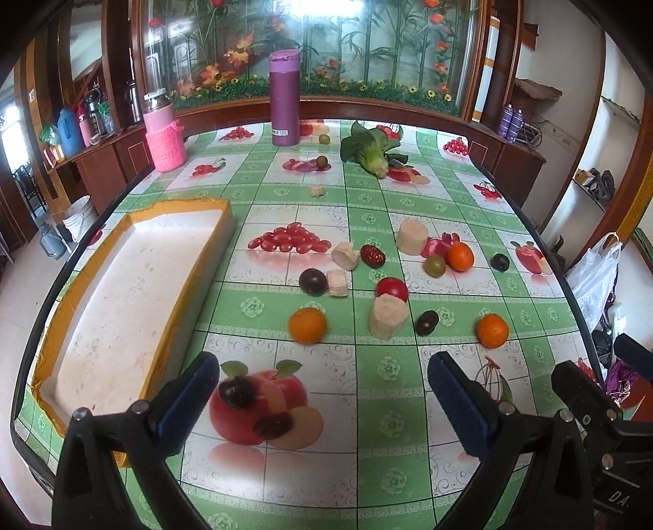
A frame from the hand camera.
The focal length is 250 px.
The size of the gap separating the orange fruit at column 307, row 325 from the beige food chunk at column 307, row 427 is 0.05 m.
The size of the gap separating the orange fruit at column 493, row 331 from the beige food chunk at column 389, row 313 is 0.08 m.
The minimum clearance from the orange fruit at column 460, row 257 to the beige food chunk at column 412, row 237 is 0.03 m.
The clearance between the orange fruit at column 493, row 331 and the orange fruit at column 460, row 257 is 0.07 m.
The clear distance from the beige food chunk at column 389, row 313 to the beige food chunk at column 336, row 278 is 0.03 m.
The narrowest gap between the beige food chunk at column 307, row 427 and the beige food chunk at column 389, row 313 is 0.08 m.
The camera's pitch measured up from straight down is 42°.
